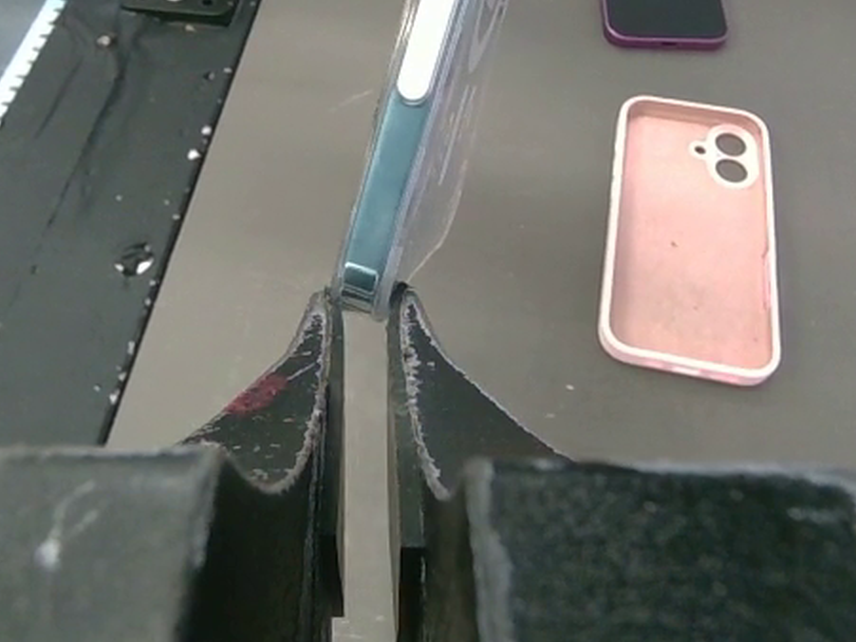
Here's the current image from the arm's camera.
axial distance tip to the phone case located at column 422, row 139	0.008 meters
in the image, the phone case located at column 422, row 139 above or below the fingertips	above
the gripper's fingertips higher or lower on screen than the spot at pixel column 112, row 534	higher
